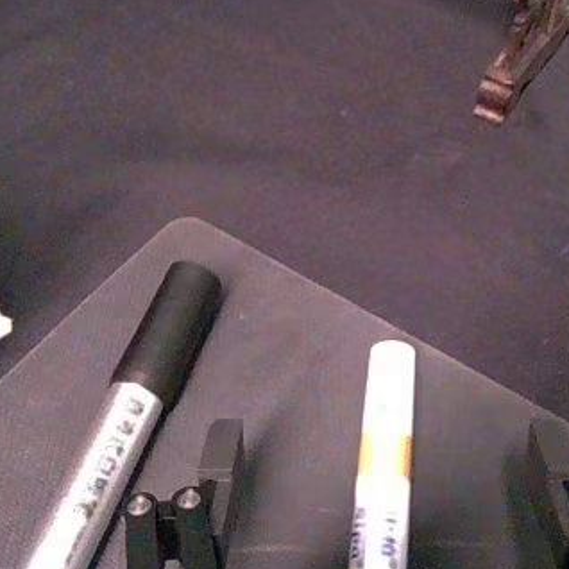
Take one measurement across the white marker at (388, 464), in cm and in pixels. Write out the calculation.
Physical size ≈ 1.5 cm
Edge pixels: (358, 462), (410, 466)
Apparent size = √((410 - 358)² + (466 - 462)²) = 52 px
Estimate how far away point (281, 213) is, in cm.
27.2
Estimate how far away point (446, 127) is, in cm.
30.5
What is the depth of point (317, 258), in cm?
25.8
